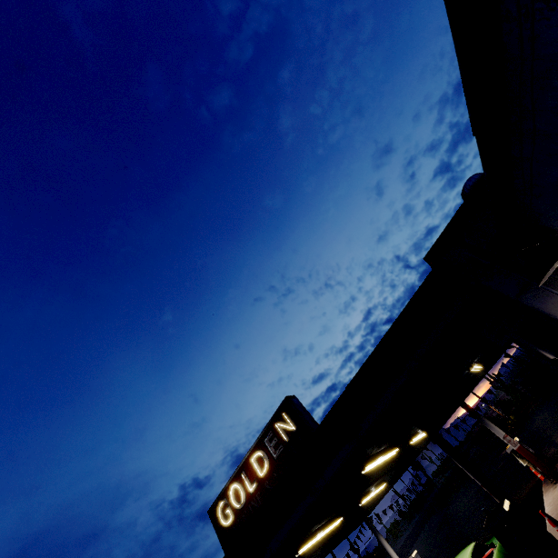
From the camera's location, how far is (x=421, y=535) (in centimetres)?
3120

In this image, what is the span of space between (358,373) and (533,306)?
3.08 metres

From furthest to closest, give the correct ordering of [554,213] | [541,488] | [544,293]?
[541,488], [544,293], [554,213]

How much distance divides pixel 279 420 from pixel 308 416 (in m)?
1.01

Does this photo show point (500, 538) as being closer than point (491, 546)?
Yes

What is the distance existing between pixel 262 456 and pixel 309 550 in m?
5.22

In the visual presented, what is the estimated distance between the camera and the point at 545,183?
122 inches

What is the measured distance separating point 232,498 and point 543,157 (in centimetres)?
1174

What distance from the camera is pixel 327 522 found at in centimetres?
1054

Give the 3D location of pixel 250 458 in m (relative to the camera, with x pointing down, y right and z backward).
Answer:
(5.98, -0.96, -9.70)

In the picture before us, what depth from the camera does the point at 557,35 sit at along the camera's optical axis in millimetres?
1735

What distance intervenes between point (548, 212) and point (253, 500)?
10.5 meters

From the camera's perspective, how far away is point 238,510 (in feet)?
31.2

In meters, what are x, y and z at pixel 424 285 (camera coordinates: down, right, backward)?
(0.12, 2.75, -5.51)

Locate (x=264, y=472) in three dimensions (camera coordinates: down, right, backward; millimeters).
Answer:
(6089, -476, -9190)

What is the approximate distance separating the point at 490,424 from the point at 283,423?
9.30 metres

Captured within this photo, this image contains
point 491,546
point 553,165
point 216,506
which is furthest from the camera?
point 216,506

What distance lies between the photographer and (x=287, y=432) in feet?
29.7

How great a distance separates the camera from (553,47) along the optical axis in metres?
1.81

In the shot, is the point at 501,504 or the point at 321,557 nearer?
the point at 501,504

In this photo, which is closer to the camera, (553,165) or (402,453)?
(553,165)

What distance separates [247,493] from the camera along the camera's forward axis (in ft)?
31.0

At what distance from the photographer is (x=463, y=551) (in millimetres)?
7681
